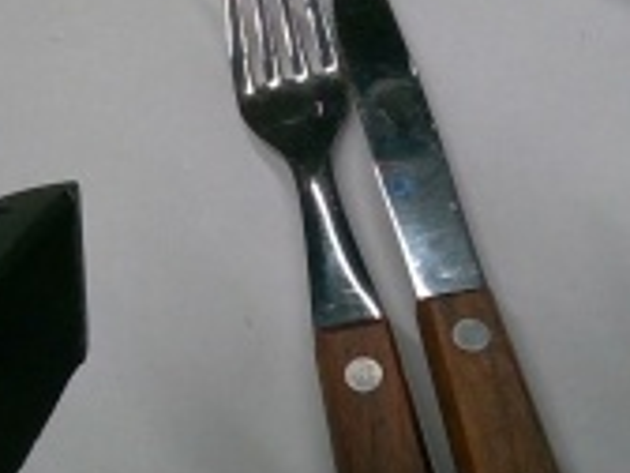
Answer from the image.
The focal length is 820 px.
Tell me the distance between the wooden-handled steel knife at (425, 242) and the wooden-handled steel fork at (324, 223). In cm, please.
1.9 cm
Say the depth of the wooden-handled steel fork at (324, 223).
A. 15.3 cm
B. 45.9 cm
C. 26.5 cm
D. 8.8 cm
A
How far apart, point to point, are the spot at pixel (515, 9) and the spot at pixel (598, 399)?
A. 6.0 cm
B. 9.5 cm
B
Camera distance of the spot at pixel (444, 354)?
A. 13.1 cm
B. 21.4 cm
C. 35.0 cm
A
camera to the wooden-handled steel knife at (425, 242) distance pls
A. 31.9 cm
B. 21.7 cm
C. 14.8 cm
C
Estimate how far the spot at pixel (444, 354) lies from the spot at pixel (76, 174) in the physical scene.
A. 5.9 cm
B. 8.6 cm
B
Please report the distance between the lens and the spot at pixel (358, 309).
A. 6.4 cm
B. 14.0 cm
B
